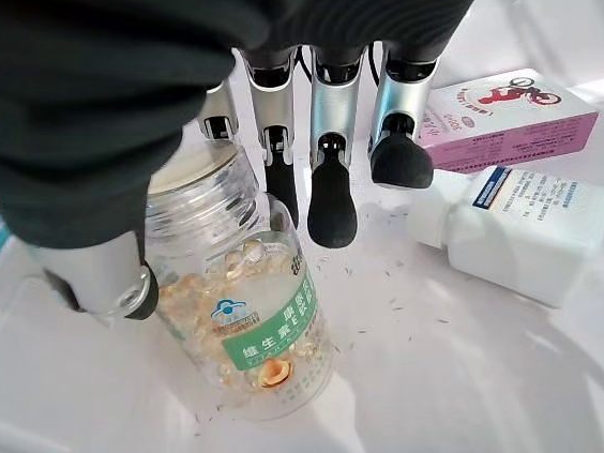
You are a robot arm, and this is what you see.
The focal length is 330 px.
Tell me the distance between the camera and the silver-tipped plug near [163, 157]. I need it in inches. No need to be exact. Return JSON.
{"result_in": null}
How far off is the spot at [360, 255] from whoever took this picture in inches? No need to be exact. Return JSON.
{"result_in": 7}
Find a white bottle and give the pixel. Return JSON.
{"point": [521, 231]}
